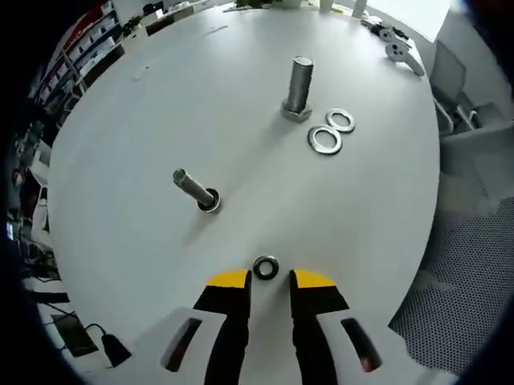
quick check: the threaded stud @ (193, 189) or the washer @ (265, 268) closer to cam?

The threaded stud is in front.

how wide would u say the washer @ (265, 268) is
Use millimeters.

Somewhere near 20 mm.

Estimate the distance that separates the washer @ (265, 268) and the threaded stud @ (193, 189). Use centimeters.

Around 7.9 cm, point to point.

